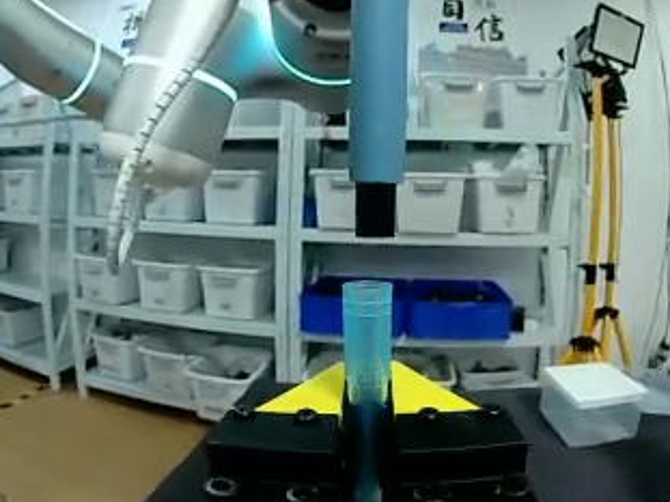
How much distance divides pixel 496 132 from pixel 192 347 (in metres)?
1.763

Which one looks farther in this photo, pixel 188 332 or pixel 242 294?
pixel 188 332

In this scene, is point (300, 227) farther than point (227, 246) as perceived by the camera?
No

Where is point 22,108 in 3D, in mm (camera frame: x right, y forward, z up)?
(-1833, 2083, 753)

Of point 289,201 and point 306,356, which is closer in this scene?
point 289,201

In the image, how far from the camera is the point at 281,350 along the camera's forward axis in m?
1.905

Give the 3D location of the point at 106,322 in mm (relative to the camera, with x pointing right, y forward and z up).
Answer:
(-1353, 2438, -446)

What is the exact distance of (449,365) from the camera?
1995 millimetres

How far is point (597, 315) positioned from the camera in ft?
5.677

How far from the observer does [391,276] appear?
235.3 cm

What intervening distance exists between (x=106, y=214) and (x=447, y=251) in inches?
68.50

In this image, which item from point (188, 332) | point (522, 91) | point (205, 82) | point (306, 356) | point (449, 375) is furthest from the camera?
point (188, 332)

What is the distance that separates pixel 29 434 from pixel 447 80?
2.425 meters

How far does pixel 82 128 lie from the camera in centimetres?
204.5

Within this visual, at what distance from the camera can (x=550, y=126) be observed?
1654mm

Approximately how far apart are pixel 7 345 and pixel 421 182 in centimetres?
260.8

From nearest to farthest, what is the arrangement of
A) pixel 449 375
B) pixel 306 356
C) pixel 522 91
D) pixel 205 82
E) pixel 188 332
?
pixel 205 82
pixel 522 91
pixel 449 375
pixel 306 356
pixel 188 332

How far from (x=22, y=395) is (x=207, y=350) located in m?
1.141

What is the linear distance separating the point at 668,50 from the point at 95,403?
12.481 feet

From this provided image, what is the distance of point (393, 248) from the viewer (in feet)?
7.660

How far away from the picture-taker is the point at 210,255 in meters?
2.438

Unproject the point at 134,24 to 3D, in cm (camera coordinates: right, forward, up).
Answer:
(-133.8, 248.3, 141.9)

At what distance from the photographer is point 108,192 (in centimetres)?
204.9
